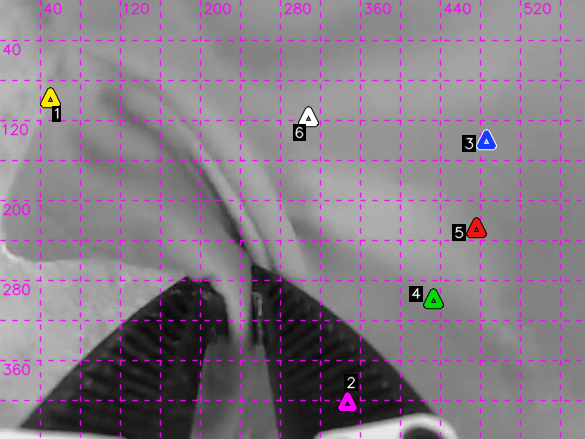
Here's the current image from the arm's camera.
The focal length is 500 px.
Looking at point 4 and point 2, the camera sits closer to point 2.
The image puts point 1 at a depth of 13.5 cm.
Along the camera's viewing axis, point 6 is 13.2 cm out.
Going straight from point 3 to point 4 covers 4.6 cm.
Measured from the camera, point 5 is 14.3 cm away.
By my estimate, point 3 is 13.5 cm from the camera.
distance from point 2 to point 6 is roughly 7.3 cm
